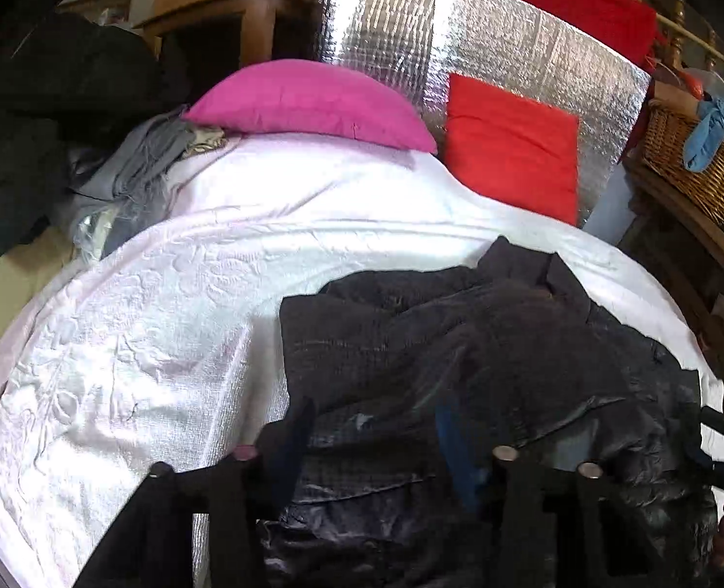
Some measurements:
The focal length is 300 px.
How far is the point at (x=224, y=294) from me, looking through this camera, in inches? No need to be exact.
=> Roughly 12 in.
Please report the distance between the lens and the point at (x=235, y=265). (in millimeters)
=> Roughly 328 mm.
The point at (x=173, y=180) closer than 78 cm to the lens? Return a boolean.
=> True
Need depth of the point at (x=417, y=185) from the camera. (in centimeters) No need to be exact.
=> Roughly 45 cm.
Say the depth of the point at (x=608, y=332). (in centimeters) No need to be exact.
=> Roughly 29 cm.
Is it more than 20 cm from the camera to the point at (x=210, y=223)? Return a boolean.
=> True
